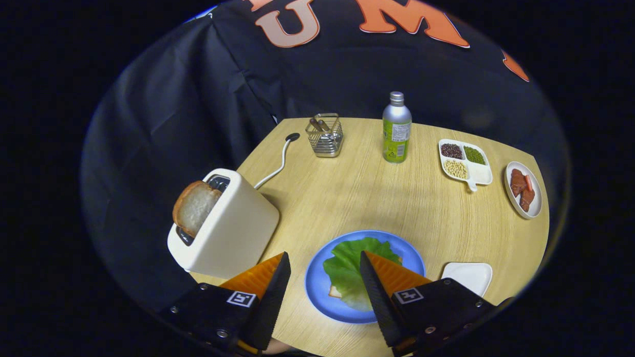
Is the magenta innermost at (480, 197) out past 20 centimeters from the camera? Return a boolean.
I don't see a magenta innermost.
